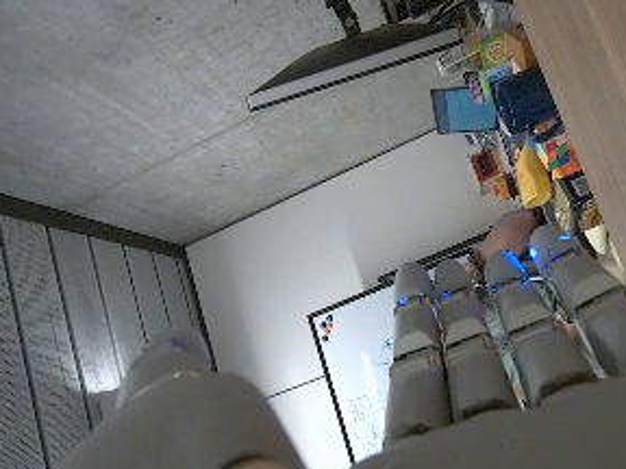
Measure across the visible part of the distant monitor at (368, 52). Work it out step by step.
Actual span ≈ 35.0 cm
Edge pixels: (256, 89), (452, 26)
Apparent span = sqrt((452 - 256)^2 + (89 - 26)^2) = 206 px
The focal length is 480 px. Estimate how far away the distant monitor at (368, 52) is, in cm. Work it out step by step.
Distance from the camera = focal length * actual span / apparent span = 480 * 35.0 / 206 = 81.6 cm
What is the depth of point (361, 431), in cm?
216.9
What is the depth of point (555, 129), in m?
0.74
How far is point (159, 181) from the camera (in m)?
2.00
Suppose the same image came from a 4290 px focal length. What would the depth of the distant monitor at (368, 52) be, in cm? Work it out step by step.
Distance from the camera = focal length * actual span / apparent span = 4290 * 35.0 / 206 = 728.9 cm
